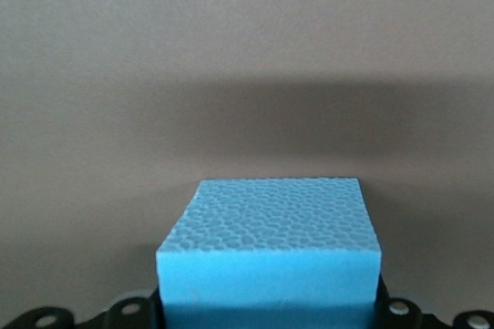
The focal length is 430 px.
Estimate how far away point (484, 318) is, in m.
0.106
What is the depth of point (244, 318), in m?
0.113
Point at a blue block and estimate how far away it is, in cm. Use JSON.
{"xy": [269, 264], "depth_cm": 10.9}
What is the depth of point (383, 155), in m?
0.158
